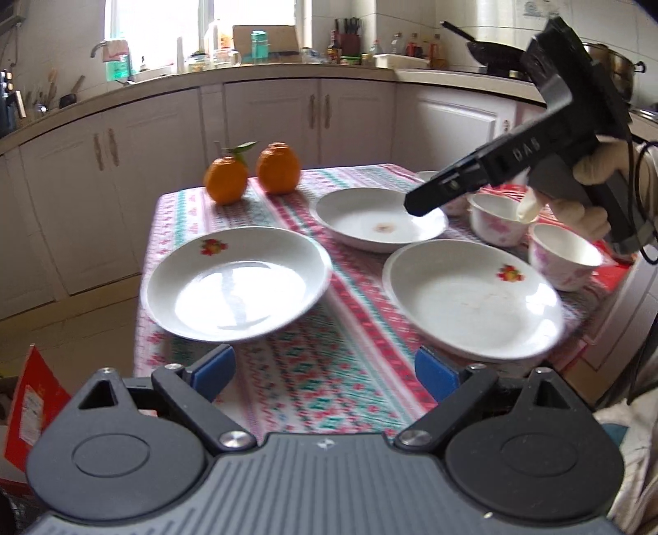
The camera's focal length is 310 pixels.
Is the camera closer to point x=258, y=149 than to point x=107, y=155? No
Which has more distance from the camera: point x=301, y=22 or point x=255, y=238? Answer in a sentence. Point x=301, y=22 is deeper.
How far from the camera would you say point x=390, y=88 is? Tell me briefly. 46.4 in.
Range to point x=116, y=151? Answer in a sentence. That's 33.2 in.
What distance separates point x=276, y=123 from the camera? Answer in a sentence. It's roughly 42.6 in from the lens.
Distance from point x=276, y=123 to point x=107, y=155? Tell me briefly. Straight line: 26.1 in.
